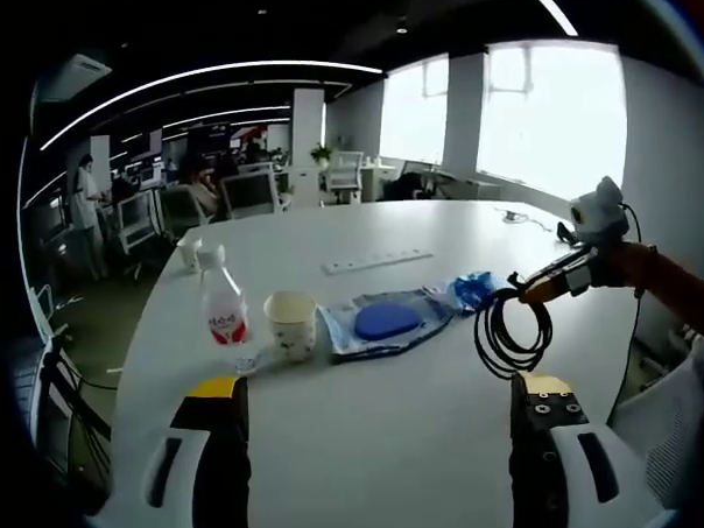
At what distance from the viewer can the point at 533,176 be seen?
1866 millimetres

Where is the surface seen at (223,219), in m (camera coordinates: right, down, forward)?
(-1.062, -0.368, 1.807)

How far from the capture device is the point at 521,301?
24.3 cm

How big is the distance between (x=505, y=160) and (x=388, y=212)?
209.1cm

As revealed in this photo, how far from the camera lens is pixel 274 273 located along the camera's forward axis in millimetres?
542

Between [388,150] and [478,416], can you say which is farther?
[388,150]

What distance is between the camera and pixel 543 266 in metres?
0.597

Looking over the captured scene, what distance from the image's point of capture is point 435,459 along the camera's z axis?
7.29 inches

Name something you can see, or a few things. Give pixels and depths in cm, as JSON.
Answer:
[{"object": "table", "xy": [441, 452], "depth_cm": 19.2}, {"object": "bottle", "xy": [222, 300], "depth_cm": 23.8}]

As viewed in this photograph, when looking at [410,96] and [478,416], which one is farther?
[410,96]

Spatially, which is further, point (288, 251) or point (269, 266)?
point (288, 251)

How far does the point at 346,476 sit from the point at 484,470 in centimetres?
14.5

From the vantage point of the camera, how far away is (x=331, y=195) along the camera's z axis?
11.034 ft

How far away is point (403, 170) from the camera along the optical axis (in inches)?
116.13

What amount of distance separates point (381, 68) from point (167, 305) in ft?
16.280

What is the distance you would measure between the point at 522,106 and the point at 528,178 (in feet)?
2.708

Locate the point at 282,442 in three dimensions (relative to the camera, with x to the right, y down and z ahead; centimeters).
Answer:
(-8.0, 19.0, 20.7)

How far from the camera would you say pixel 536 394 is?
0.213 ft
